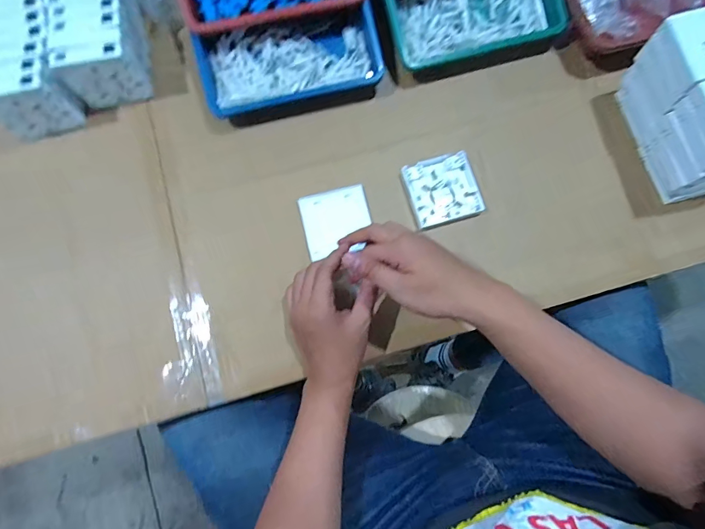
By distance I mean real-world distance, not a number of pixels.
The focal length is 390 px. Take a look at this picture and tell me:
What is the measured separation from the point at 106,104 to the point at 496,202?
571 mm

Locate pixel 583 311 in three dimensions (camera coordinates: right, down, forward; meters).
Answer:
(0.297, 0.061, 0.508)

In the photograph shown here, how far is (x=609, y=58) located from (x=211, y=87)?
0.556m

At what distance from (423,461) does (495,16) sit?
0.593 metres

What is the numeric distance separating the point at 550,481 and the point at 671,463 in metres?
0.106

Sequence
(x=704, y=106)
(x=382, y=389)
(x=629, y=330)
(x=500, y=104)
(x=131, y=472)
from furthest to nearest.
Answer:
(x=131, y=472)
(x=382, y=389)
(x=500, y=104)
(x=629, y=330)
(x=704, y=106)

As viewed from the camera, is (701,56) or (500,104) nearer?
(701,56)

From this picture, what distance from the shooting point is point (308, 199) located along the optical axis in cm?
51.9

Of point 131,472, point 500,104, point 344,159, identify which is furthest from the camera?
point 131,472

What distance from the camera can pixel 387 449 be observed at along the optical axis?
458 millimetres

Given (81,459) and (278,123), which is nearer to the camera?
(278,123)

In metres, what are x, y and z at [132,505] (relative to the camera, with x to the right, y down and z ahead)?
(-0.622, 0.678, 1.107)

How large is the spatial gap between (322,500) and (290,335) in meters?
0.177

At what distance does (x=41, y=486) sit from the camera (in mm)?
1100

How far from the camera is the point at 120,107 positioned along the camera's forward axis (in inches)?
21.72

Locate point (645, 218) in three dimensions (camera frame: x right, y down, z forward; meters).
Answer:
(0.381, -0.060, 0.515)

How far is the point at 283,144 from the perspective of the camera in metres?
0.600

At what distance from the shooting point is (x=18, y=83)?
0.460m

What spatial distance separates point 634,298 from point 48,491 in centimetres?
148.3

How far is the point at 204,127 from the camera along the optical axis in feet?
1.807

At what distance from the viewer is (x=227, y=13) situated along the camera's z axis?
1.690ft

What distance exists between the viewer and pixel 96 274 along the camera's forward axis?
548 millimetres
